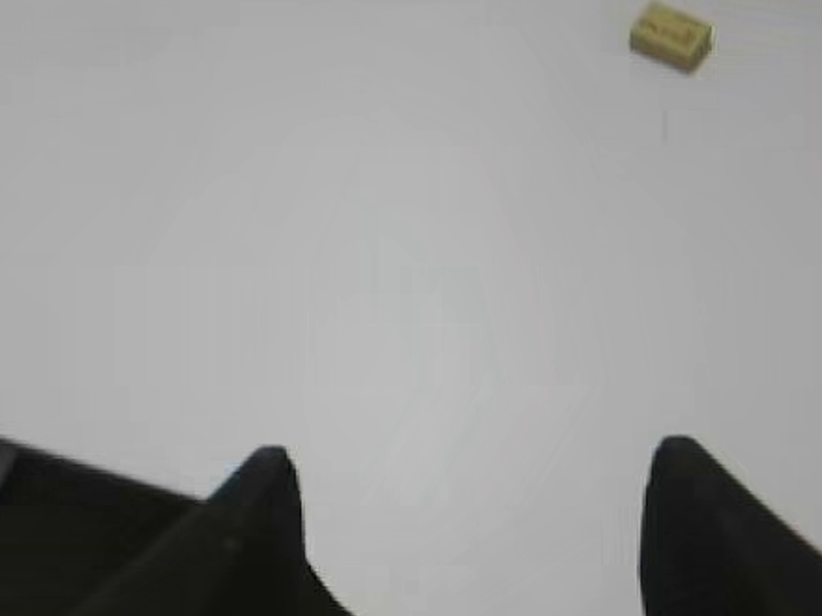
tool tip to the yellow eraser block at <663, 36>, distance please
Tell me briefly.
Looks like 33.7 cm.
